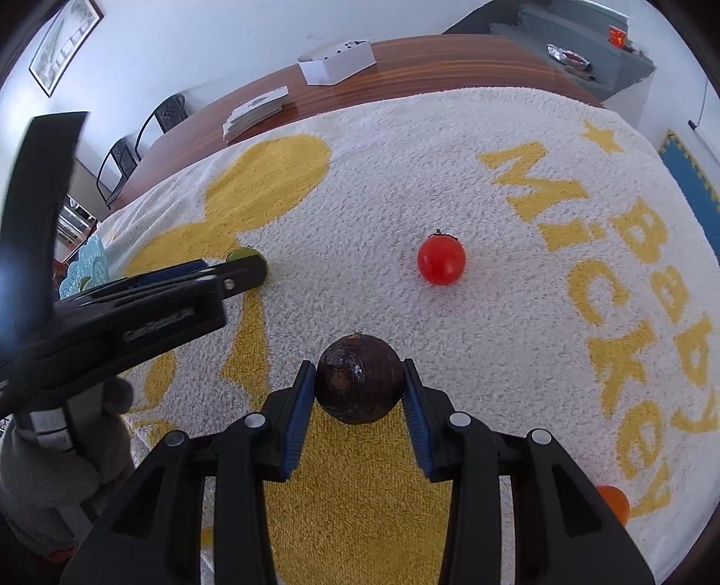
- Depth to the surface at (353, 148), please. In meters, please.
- About 0.224m.
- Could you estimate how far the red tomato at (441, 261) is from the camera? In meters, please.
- I'd say 0.137m.
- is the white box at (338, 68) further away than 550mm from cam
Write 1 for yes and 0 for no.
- 0
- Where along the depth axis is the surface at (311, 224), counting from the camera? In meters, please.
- I'd estimate 0.197m.
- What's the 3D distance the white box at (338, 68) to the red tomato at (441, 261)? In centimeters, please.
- That's roughly 37.4cm.
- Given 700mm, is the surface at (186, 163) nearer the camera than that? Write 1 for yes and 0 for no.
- 1
